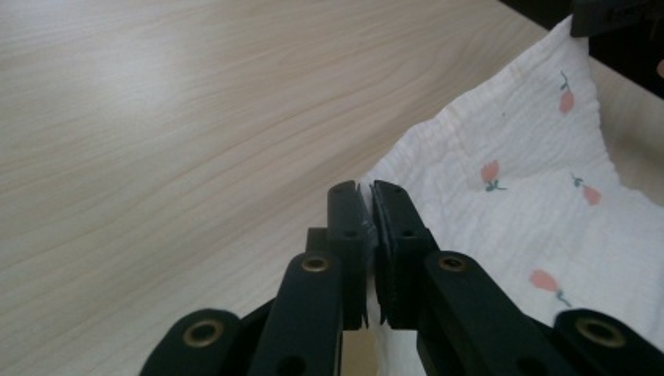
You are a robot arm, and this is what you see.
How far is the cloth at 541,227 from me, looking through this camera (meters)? It's about 0.215 meters away.
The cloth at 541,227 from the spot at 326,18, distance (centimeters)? The distance is about 25.5 centimeters.
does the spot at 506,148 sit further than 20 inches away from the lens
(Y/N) N
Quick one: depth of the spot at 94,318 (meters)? The depth is 0.132 meters.
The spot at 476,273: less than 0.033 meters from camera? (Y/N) N
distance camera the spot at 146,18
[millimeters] The camera is 253 millimeters from the spot at 146,18.
